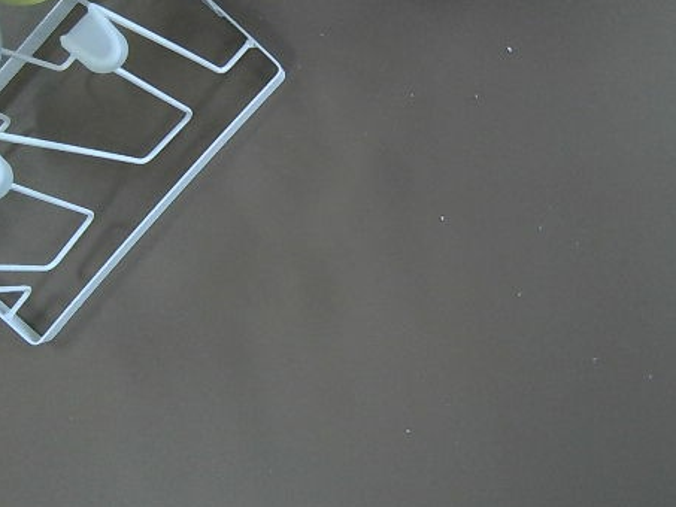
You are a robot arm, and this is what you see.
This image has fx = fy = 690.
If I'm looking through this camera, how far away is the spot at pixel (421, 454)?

428 millimetres

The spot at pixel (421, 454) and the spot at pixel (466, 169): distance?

178 millimetres

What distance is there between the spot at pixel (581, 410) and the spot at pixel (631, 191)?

138 millimetres

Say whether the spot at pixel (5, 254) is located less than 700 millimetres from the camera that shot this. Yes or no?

Yes

